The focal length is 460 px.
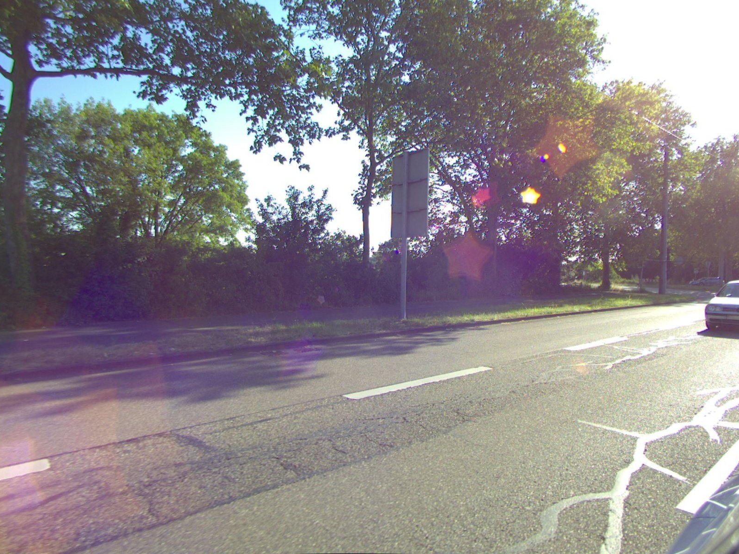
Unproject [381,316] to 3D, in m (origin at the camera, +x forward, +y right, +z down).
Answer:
(14.00, 0.35, 1.18)

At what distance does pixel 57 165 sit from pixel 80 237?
34.9 m

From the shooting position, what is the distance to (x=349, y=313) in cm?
1498

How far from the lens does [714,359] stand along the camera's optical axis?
27.2 ft

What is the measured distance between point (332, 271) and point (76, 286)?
33.6ft

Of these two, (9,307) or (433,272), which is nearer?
(9,307)

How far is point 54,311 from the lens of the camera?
34.6 feet

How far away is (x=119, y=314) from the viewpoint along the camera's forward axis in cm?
1155

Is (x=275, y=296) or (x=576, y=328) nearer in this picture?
(x=576, y=328)

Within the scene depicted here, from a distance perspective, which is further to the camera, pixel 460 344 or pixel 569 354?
pixel 460 344

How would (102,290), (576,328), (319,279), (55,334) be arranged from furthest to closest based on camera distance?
(319,279) > (576,328) > (102,290) > (55,334)

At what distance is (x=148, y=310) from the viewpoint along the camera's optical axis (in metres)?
12.2

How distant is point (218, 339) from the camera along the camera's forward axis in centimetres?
893

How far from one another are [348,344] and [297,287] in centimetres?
797

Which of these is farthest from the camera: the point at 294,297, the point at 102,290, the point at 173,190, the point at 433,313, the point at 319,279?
the point at 173,190

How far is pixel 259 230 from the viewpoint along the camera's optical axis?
775 inches

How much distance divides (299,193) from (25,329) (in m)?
12.1

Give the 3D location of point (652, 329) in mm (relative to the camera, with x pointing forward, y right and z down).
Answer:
(12599, 7595, 1348)

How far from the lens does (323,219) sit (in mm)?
20821

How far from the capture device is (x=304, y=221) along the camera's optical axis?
2003cm

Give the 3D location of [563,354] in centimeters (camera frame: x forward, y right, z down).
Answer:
(862, 358, 137)

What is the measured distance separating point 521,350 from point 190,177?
53251mm

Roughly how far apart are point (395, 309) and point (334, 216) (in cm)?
590
